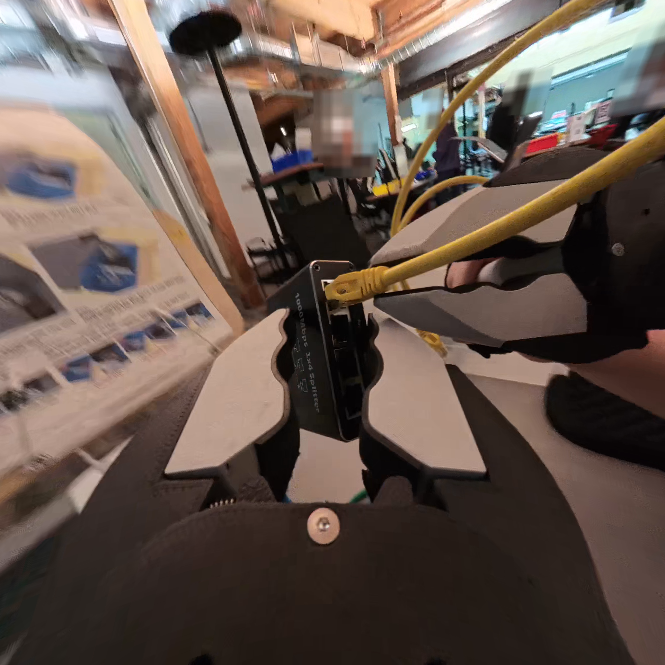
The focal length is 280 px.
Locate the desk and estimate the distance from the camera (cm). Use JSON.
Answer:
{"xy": [596, 500], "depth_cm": 24.7}

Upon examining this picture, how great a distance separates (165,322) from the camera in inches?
14.30

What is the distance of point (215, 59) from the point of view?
61.88 inches

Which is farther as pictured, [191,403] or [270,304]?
[270,304]

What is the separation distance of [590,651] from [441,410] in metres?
0.045

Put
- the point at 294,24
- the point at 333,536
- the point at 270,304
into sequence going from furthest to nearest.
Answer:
the point at 294,24 > the point at 270,304 > the point at 333,536

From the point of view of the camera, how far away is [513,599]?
0.042 m

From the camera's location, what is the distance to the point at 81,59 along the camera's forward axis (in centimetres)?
274.9

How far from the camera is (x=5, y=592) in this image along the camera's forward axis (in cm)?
29.9

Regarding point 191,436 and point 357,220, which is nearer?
point 191,436

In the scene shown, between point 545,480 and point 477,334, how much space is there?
0.062m

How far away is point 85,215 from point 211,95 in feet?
19.363

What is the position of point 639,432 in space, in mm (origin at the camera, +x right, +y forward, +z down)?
(297, 270, 97)

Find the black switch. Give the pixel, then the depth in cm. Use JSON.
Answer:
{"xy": [316, 360], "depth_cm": 13.1}

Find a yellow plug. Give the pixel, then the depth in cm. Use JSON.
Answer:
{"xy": [347, 288], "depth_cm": 11.9}

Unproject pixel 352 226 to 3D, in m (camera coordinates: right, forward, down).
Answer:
(0.091, 1.276, -0.484)

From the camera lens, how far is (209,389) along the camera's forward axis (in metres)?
0.084

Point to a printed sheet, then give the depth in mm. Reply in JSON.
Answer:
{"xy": [90, 288], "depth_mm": 320}

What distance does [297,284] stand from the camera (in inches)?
5.52

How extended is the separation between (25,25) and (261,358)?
3.838m

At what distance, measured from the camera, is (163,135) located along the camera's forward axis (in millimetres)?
3942

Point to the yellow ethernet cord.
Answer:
(467, 241)
